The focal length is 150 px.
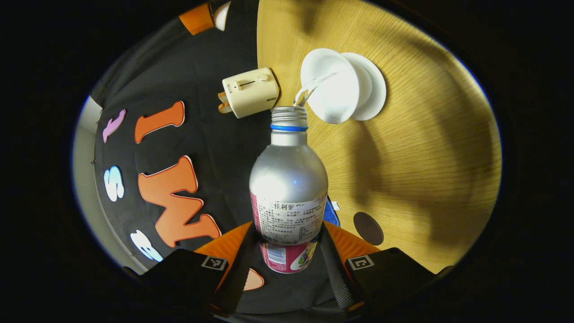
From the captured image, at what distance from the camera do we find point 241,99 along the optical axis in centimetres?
34.3

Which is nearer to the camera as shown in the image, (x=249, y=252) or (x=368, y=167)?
(x=249, y=252)

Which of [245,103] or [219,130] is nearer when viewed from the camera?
[245,103]

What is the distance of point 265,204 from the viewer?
0.094 meters

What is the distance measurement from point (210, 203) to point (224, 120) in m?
0.362

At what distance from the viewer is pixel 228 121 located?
50.8 centimetres

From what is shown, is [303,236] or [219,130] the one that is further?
[219,130]

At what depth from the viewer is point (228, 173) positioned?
47.6 cm

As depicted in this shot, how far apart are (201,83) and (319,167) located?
23.23 inches

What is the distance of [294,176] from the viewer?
89mm

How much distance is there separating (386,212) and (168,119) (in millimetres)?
745

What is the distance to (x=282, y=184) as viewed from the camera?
0.088 m

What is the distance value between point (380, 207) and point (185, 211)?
22.95 inches

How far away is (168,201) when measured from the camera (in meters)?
0.398

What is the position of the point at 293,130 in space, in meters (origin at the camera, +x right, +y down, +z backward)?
(0.005, -0.026, -0.093)

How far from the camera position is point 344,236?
0.339ft

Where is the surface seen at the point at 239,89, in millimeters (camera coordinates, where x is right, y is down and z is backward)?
(-127, -230, -321)

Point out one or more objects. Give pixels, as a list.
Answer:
- white teacup (329, 92)
- silver water bottle (288, 179)
- dark round coaster (368, 228)
- white saucer (376, 87)
